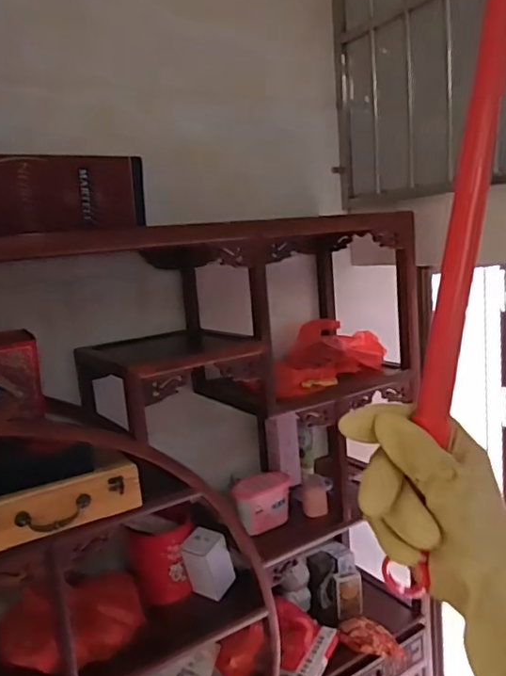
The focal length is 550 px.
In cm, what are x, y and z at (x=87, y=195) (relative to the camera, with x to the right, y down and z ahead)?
(-31.2, -26.9, 101.2)

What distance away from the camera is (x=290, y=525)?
1293 millimetres

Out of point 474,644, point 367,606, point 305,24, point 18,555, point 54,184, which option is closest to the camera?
point 474,644

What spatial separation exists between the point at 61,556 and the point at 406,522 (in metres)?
0.73

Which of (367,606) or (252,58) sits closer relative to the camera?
(367,606)

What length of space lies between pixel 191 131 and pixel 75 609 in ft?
4.68

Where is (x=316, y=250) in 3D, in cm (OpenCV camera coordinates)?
(17.5, -24.3, 154.3)

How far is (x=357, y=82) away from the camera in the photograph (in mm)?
1479

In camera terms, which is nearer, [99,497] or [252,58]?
[99,497]

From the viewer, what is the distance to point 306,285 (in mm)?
1549

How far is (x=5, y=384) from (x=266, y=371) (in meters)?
0.50

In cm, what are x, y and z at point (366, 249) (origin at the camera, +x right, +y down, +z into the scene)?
(32.3, -25.6, 160.1)

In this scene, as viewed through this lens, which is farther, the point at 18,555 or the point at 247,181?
the point at 247,181

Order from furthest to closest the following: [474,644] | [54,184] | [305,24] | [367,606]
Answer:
[305,24]
[367,606]
[54,184]
[474,644]

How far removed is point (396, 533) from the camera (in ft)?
1.14

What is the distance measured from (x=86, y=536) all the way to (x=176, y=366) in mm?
326

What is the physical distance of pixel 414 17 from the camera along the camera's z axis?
1353 mm

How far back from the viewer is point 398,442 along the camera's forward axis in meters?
0.36

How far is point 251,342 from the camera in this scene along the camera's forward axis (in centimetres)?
107.9

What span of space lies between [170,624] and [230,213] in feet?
4.14

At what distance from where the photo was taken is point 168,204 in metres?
1.82

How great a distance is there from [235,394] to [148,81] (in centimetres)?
103.9

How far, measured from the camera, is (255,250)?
1.06 metres
